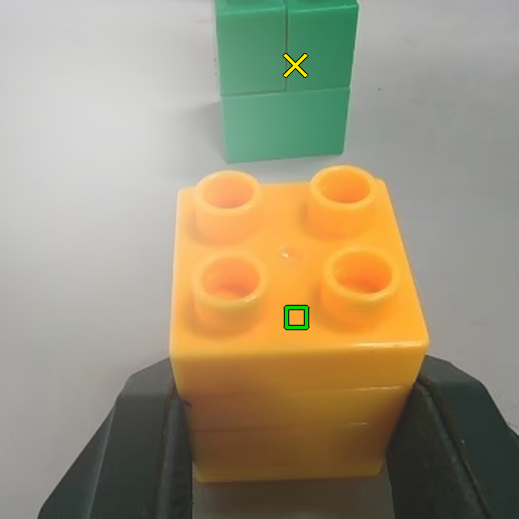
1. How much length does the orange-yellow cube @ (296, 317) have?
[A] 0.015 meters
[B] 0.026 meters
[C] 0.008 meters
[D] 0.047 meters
[D]
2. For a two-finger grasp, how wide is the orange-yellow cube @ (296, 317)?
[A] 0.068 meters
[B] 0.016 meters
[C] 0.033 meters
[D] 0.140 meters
[C]
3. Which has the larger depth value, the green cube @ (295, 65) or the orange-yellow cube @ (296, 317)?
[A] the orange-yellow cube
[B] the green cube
[B]
